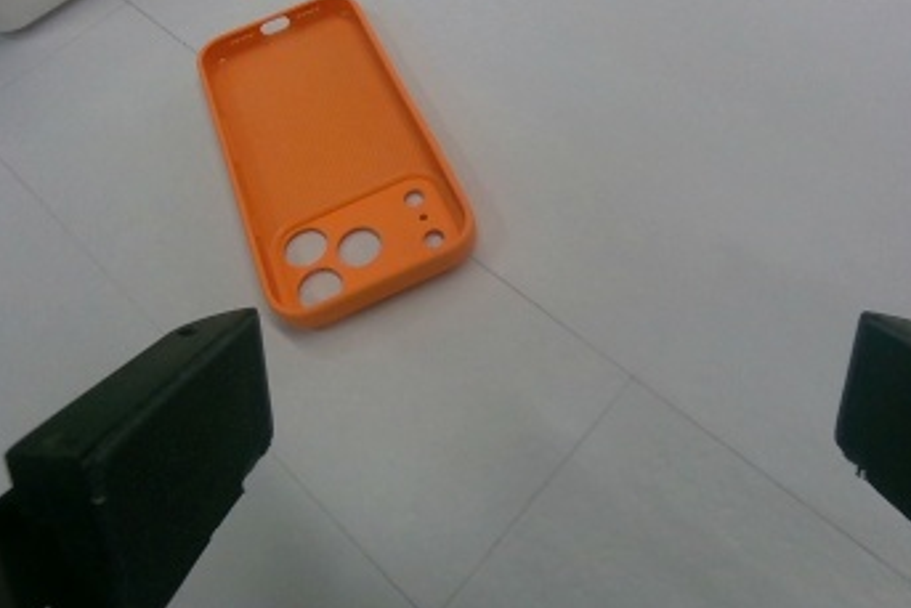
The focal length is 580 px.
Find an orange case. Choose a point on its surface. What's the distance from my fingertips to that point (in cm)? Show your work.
Where the fingertips would meet: at (544, 333), depth: about 11.2 cm
Orange case: at (335, 163), depth: about 22.7 cm
Ahead = object depth - fingertip depth = 22.7 - 11.2 = 11.5 cm
Right of the fingertips: about -7.3 cm
Down from the fingertips: about -6.0 cm
Distance = sqrt(ahead^2 + right^2 + down^2) = sqrt(11.5^2 + (-7.3)^2 + (-6.0)^2) = 14.9 cm
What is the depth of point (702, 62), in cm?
23.4
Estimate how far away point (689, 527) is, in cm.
16.2
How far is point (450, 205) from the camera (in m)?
0.214
